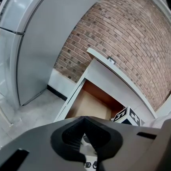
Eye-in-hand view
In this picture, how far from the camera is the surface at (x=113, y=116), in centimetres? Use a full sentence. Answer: The camera is separated from the surface at (x=113, y=116) by 34.9 cm.
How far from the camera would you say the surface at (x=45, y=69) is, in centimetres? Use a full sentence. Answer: Measured from the camera, the surface at (x=45, y=69) is 58.4 cm away.
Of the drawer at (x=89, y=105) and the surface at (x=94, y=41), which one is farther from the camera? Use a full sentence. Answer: As for the surface at (x=94, y=41) and the drawer at (x=89, y=105), the farther away is the surface at (x=94, y=41).
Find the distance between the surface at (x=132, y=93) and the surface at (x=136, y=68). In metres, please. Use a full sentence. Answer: Between the surface at (x=132, y=93) and the surface at (x=136, y=68), the distance is 0.693 m.
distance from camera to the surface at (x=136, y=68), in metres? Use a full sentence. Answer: Seen from the camera, the surface at (x=136, y=68) lies at a depth of 0.646 m.
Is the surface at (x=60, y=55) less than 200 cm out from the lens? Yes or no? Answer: Yes.
